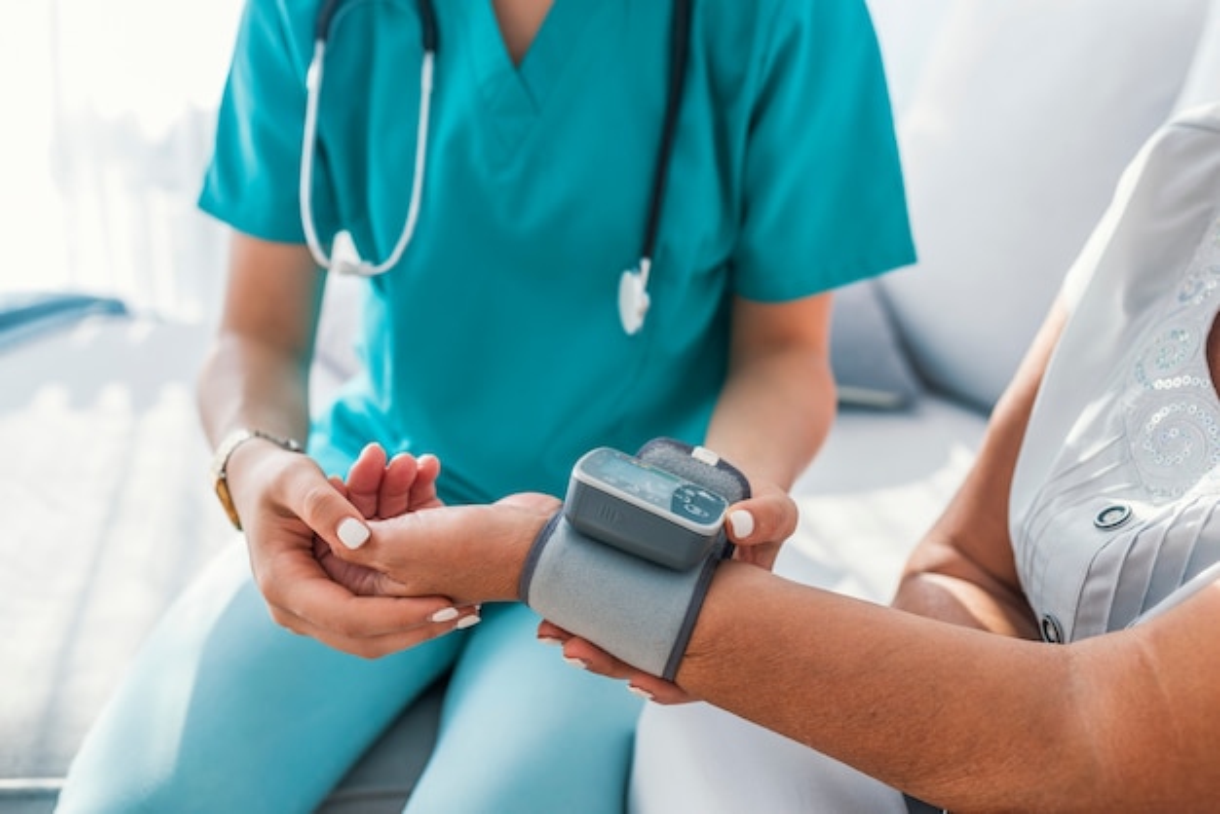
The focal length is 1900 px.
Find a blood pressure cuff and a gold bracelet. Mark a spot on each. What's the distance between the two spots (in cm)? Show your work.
Blood pressure cuff: pixel (626, 579), depth ≈ 81.9 cm
Gold bracelet: pixel (228, 454), depth ≈ 97.7 cm
Gap in the image plane ≈ 20.9 cm
Depth gap = 97.7 − 81.9 = 15.8 cm
Straight-line distance = √(gap in the image plane² + depth gap²) = √(20.9² + 15.8²) = 26.2 cm
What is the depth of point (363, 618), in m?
0.859
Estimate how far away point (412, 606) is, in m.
0.858
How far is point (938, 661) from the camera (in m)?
0.797
